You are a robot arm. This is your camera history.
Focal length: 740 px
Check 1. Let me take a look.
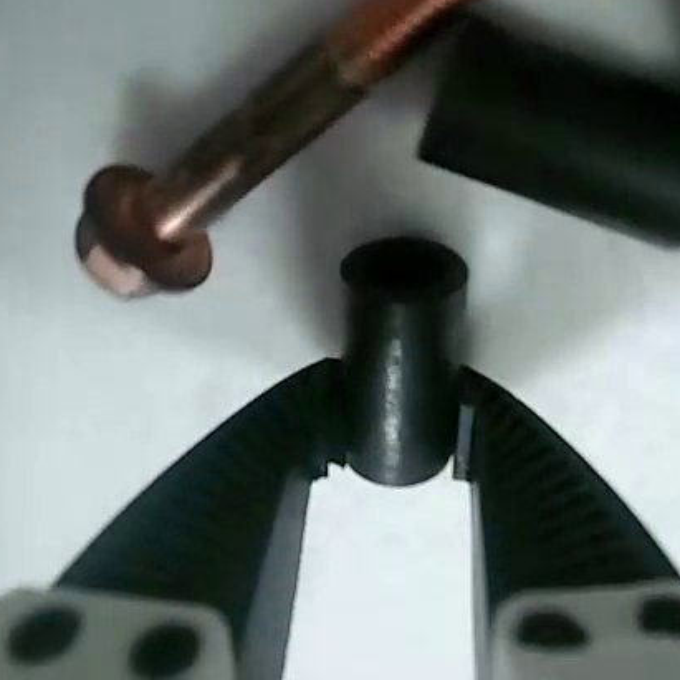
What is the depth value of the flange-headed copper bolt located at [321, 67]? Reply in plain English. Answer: From where the picture was taken, the flange-headed copper bolt located at [321, 67] is about 8.9 cm away.
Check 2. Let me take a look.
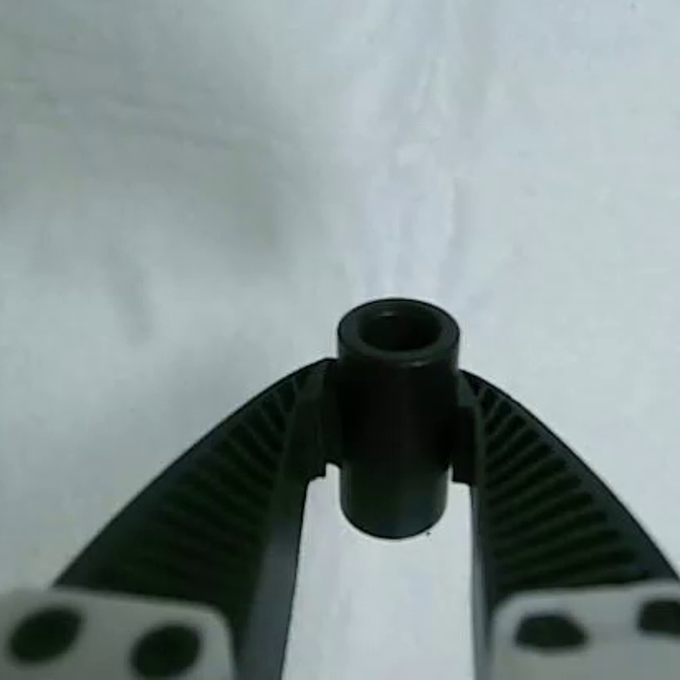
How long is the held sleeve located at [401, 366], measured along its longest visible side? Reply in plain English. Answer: From one end to the other, the held sleeve located at [401, 366] is roughly 4.3 cm.
